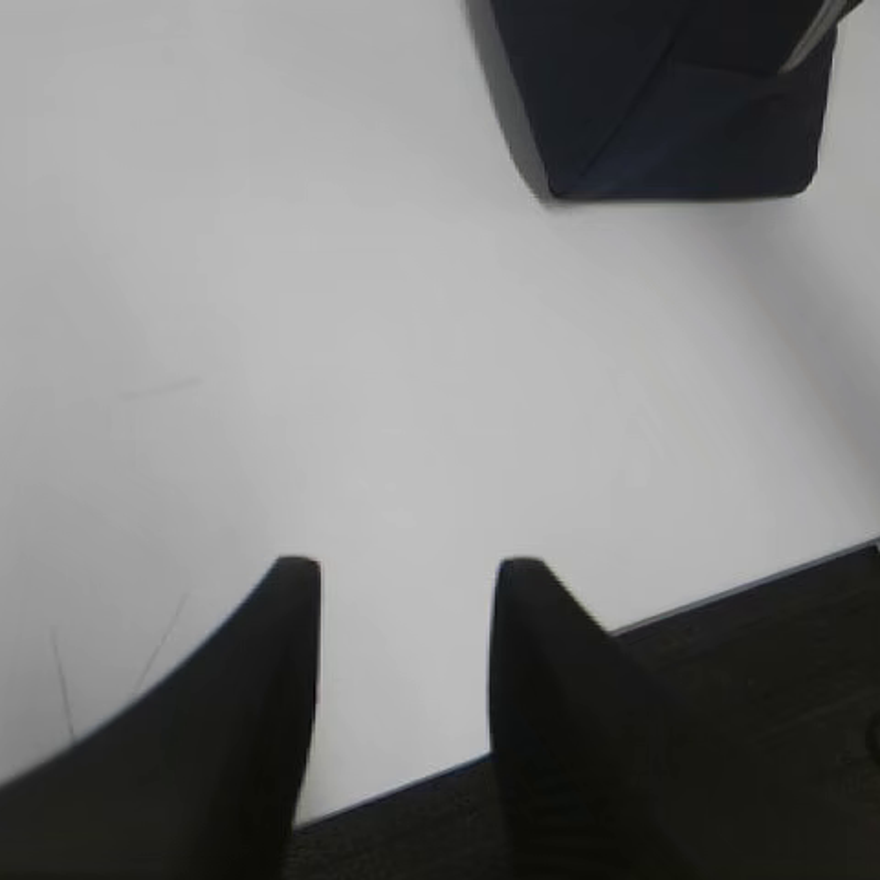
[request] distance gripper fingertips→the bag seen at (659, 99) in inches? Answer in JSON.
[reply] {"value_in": 14}
